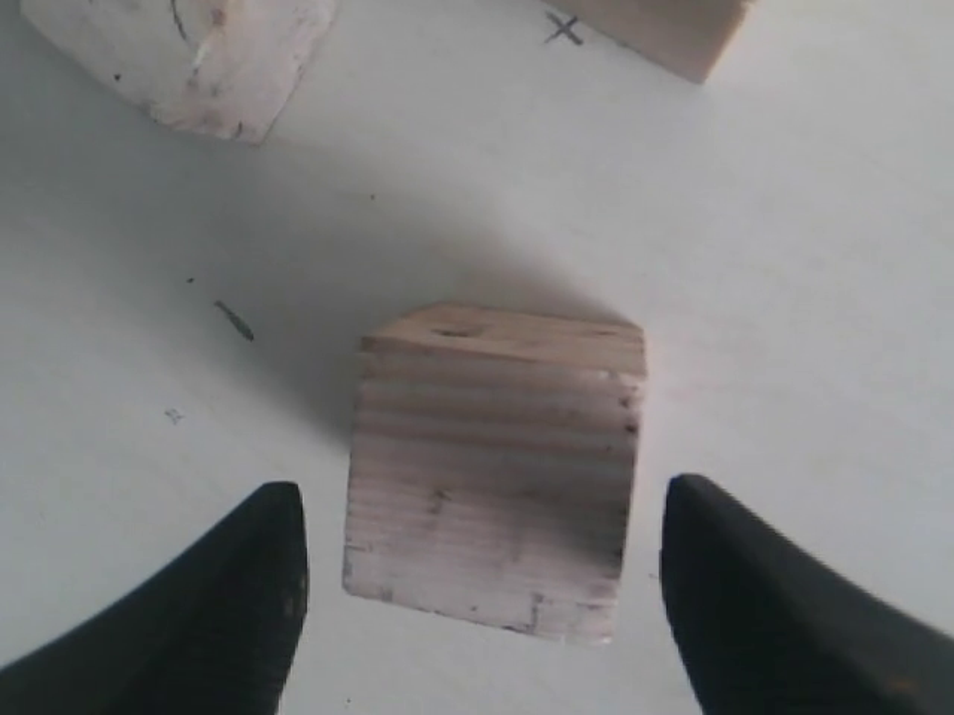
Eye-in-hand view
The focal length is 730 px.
The Euclidean distance from the gripper fingertips to the medium bare wood cube is 11 mm.
